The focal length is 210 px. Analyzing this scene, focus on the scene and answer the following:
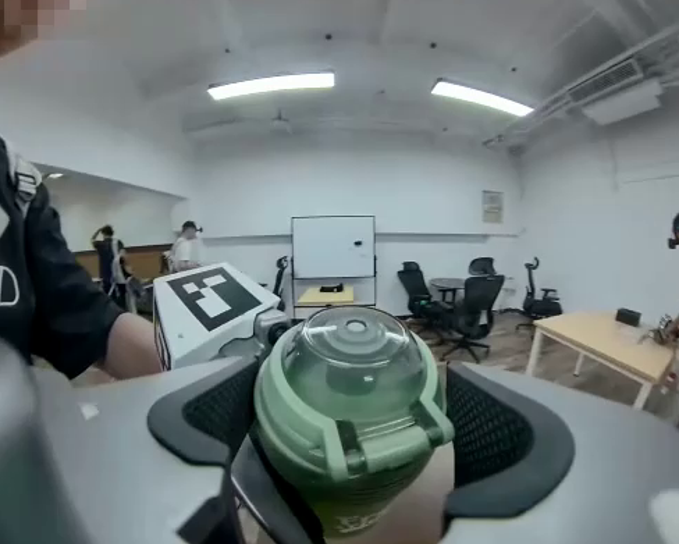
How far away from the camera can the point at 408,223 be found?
3.119 m

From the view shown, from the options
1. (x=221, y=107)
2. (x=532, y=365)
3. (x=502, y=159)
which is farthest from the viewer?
(x=502, y=159)

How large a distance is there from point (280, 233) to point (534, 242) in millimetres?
4318

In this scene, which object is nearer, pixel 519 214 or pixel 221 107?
pixel 221 107

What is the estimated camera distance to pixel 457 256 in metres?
3.225

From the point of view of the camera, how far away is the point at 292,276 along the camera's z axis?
3.131m

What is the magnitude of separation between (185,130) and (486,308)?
4781 millimetres

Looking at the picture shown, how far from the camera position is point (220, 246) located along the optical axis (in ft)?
10.565

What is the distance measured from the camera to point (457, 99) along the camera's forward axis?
2.089 meters

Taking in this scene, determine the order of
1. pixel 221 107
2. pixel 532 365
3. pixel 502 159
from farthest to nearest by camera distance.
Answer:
pixel 502 159, pixel 221 107, pixel 532 365

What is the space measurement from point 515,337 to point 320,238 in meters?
3.283

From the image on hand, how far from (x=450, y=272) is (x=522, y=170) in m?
2.405

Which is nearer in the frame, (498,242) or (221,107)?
(221,107)

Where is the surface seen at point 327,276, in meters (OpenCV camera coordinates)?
(-0.177, 0.062, 3.101)

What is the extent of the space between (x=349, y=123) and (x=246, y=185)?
1862 millimetres

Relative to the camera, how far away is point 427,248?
10.534 ft

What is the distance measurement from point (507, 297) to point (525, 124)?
3.033 metres

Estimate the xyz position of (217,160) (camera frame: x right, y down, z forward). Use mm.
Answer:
(-2040, -1817, 2963)

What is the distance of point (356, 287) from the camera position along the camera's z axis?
10.641 ft

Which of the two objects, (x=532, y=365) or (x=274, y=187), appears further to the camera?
(x=274, y=187)

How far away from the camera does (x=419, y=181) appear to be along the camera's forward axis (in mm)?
3002

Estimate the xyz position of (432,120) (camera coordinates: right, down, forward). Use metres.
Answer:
(1.389, -2.312, 2.570)

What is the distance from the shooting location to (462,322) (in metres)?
1.990
